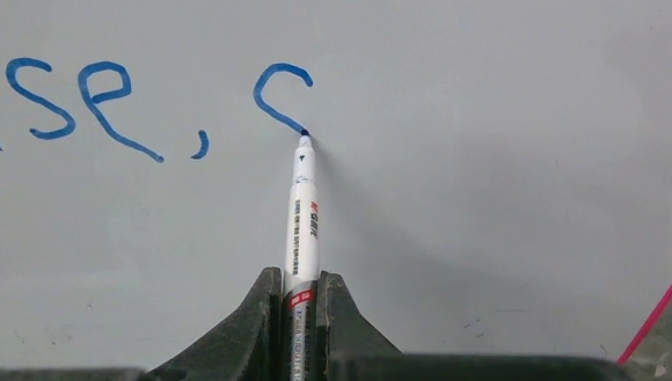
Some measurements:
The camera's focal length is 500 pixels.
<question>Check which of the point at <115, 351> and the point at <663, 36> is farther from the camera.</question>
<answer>point at <115, 351></answer>
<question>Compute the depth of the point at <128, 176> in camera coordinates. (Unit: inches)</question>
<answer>7.8</answer>
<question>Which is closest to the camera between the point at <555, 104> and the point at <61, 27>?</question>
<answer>point at <61, 27></answer>
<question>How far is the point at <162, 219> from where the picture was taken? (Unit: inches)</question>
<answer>8.3</answer>
